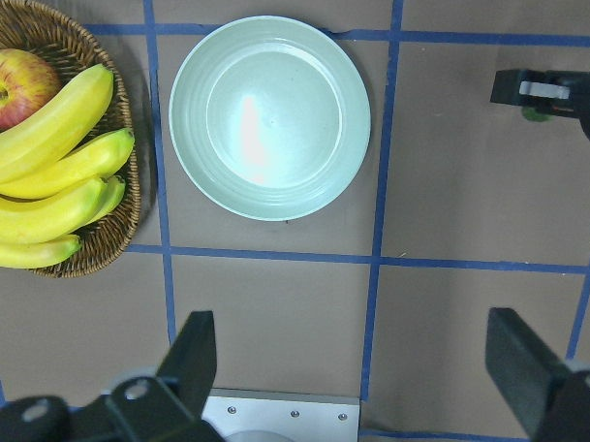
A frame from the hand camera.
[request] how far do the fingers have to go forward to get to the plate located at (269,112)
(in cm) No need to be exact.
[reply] 32 centimetres.
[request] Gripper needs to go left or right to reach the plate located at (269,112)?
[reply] Left.
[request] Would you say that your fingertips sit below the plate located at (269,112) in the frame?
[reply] Yes.
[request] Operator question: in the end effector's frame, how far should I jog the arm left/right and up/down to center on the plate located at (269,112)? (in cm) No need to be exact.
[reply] Left 7 centimetres, up 7 centimetres.
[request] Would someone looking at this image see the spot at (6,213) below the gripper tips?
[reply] No.
